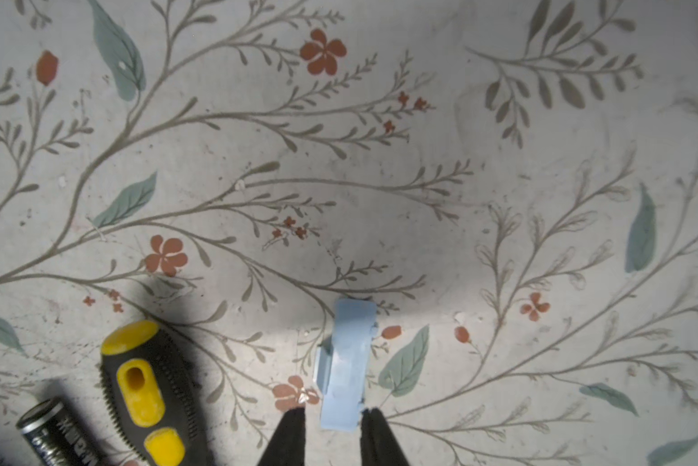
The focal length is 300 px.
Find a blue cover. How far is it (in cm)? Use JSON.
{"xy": [346, 367], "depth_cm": 13.1}
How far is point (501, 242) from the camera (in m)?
0.125
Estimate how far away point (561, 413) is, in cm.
14.4
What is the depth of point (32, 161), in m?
0.108
